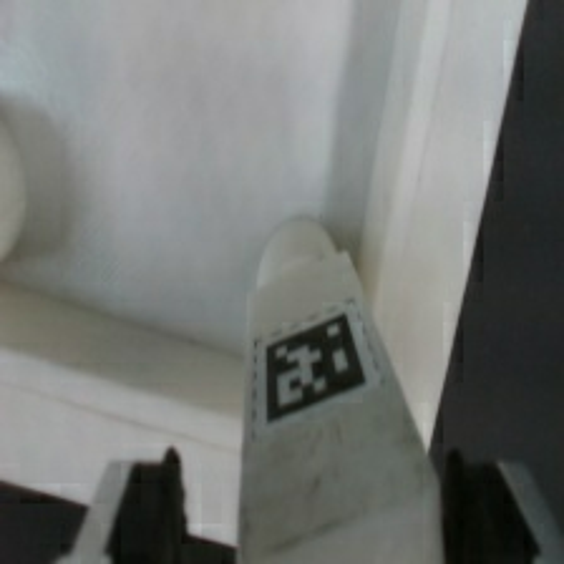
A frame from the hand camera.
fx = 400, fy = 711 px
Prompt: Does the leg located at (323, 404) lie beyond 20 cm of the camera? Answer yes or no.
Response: no

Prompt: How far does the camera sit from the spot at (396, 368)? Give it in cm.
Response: Maybe 12.9 cm.

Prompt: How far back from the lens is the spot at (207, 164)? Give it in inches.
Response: About 5.5 in from the camera.

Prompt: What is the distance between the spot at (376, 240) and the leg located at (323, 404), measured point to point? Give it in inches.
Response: Close to 2.4 in.

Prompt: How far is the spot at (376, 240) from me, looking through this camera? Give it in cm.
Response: Roughly 13.1 cm from the viewpoint.

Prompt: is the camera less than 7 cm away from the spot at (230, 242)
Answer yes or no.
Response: no

